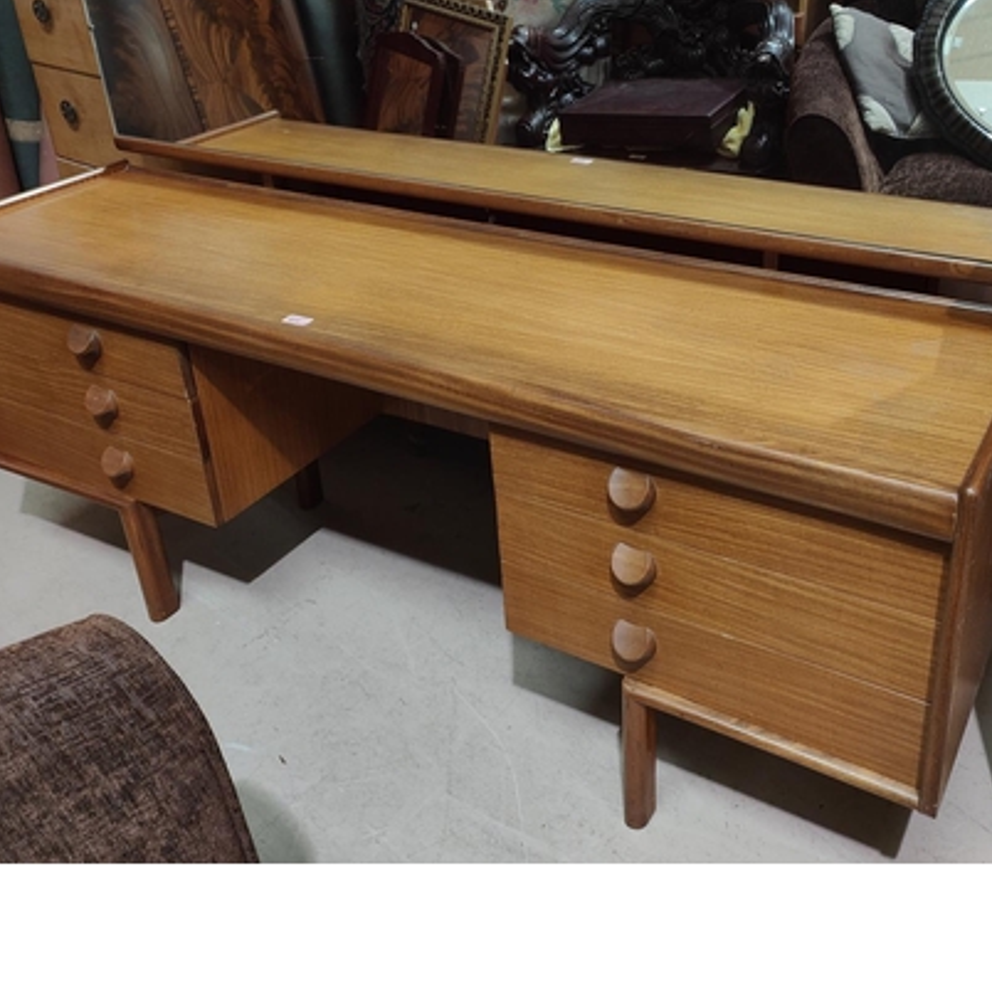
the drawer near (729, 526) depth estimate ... 160.0 cm
